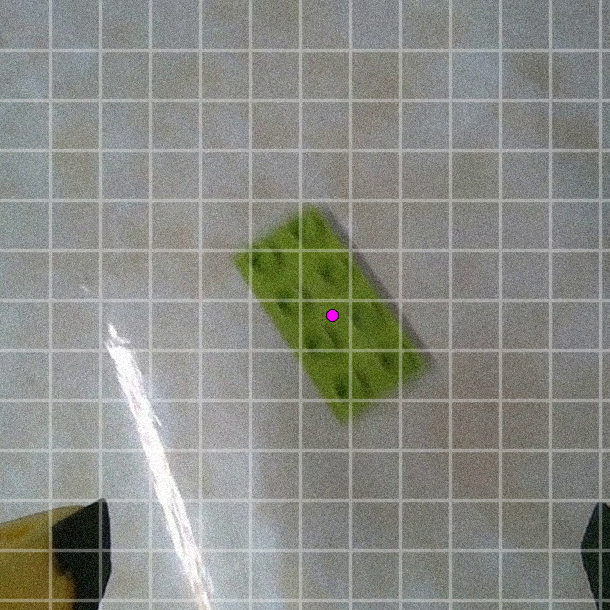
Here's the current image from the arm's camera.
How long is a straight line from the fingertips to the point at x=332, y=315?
8.3 centimeters

